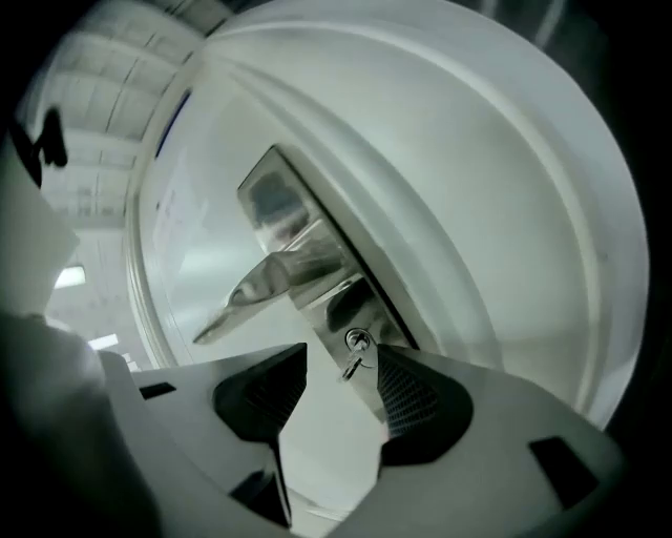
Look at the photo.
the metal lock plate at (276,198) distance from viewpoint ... 136 millimetres
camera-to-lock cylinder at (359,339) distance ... 121 millimetres
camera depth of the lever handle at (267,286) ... 79 millimetres
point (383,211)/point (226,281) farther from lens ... Point (226,281)
